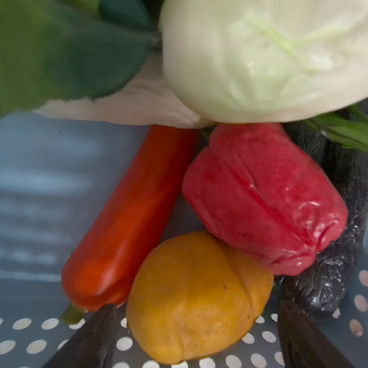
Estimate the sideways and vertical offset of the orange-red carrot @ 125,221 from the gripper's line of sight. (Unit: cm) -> left 3.7 / up 1.9
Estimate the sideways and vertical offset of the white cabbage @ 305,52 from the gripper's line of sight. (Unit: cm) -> right 2.8 / up 9.1
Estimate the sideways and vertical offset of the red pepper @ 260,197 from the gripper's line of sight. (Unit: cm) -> right 2.8 / up 4.3
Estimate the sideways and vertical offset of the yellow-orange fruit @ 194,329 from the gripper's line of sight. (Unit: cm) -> right 0.0 / down 0.3
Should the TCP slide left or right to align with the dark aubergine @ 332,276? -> right
